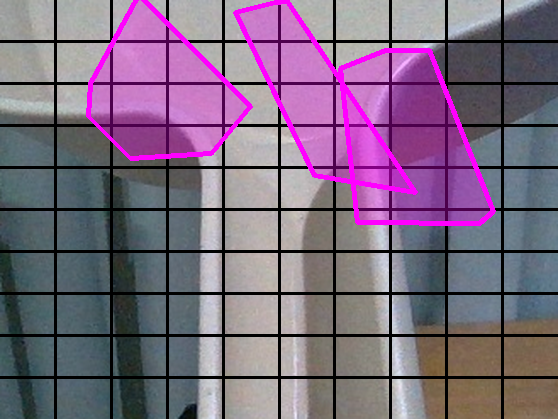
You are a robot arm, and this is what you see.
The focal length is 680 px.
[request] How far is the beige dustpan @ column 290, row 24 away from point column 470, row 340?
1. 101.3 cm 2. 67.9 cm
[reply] 2
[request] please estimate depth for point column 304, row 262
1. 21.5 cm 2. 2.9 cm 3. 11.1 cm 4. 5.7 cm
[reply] 3
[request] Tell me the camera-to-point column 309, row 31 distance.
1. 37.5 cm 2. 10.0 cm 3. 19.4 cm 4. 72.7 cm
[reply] 3
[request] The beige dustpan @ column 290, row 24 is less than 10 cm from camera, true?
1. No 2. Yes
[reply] 1
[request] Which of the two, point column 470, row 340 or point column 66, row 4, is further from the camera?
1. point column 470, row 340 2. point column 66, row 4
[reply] 1
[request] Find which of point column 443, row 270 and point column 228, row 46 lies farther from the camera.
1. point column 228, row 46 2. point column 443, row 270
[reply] 2
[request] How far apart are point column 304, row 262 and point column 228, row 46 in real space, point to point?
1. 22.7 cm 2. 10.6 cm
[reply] 2
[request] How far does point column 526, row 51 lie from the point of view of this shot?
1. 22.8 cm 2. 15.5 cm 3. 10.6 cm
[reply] 3
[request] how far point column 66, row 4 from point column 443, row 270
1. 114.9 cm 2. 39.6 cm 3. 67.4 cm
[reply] 3
